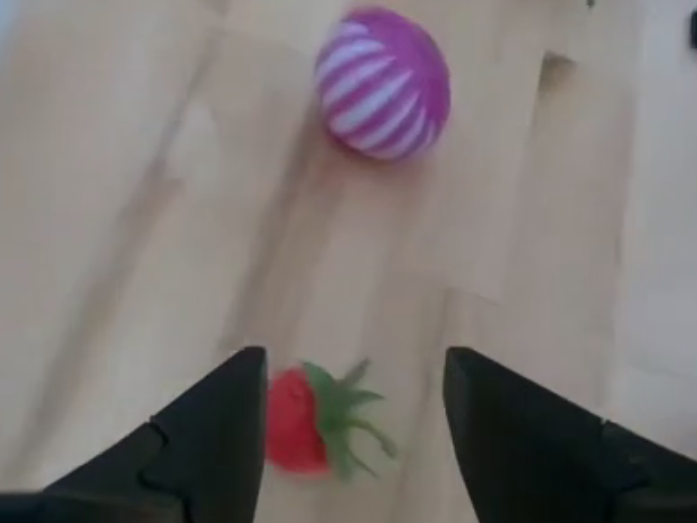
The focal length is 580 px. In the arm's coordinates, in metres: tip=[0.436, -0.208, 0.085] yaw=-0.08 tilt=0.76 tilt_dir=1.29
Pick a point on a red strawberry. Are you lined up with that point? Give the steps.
Red strawberry: at (311, 425)
Spot straight below the gripper: (302, 428)
Offset right in the picture ≈ 0.003 m
Offset up in the picture ≈ 0.001 m
Picture right, in the arm's axes = (cos(yaw), sin(yaw)) = (cos(-0.08), sin(-0.08)) = (0.997, -0.080)
Picture up, in the arm's axes = (-sin(yaw), cos(yaw)) = (0.080, 0.997)
Move = offset right · picture right + offset up · picture up = 0.003 · (0.997, -0.080) + 0.001 · (0.080, 0.997) = (0.003, 0.001) m
New position = tip + move = (0.436, -0.208) + (0.003, 0.001) = (0.439, -0.207) m
Length of the move = √(0.003² + 0.001²) = 0.003 m
Lined up (within 0.02 m)? 0.003 < 0.02, so yes
